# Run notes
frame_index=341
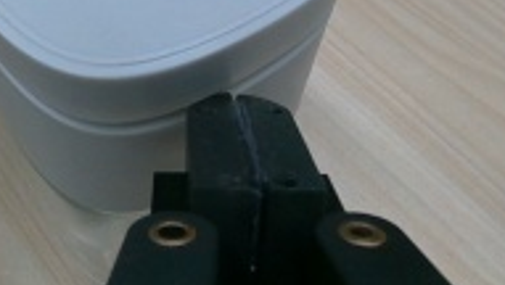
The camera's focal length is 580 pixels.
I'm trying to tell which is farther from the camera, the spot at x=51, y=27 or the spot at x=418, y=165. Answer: Farther: the spot at x=418, y=165
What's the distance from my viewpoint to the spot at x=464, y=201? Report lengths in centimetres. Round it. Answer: It's 22 cm away.
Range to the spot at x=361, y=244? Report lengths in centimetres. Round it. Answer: It's 7 cm away.
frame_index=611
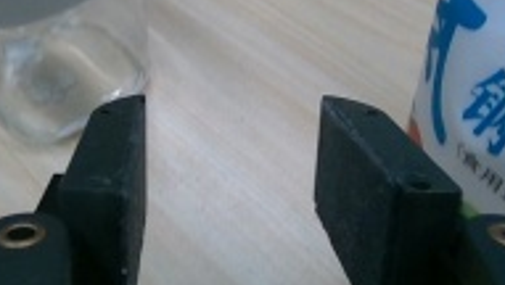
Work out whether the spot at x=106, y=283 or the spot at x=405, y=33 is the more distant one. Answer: The spot at x=405, y=33, by depth.
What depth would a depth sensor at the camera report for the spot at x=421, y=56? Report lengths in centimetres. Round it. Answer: Its depth is about 28 cm.
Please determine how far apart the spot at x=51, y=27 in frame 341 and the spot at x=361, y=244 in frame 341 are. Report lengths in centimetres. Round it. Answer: Roughly 5 cm.
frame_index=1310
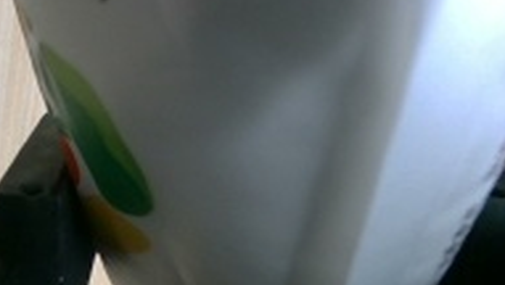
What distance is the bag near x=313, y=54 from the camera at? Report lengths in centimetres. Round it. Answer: I'd say 5 cm.
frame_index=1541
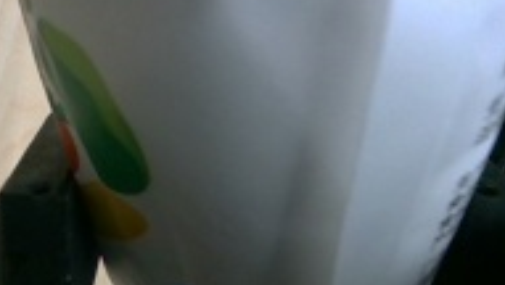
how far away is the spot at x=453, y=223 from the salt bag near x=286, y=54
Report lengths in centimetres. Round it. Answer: roughly 4 cm
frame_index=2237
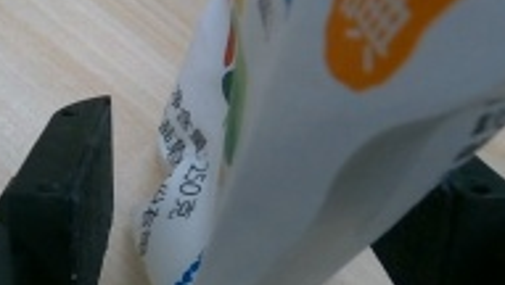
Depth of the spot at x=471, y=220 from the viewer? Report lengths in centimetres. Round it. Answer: 8 cm, roughly.
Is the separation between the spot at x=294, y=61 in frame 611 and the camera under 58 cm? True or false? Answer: true
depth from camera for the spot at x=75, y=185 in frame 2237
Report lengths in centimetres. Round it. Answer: Looks like 7 cm.
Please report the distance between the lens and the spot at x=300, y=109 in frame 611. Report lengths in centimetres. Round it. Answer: 26 cm, roughly.
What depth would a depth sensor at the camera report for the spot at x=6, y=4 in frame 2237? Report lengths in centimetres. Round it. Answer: The spot at x=6, y=4 in frame 2237 sits about 17 cm away.
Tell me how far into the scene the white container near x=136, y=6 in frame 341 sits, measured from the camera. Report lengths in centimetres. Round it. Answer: Depth: 8 cm.
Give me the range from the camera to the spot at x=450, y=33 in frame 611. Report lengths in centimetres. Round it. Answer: 13 cm from the camera.
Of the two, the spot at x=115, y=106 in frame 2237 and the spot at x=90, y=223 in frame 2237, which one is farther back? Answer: The spot at x=115, y=106 in frame 2237, by depth.
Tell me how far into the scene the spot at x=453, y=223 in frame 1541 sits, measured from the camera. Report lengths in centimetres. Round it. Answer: Depth: 7 cm.
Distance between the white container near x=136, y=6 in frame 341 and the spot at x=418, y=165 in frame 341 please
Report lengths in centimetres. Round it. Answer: It comes to 17 cm.
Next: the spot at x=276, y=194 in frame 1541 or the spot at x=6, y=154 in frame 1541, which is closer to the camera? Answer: The closer one is the spot at x=276, y=194 in frame 1541.
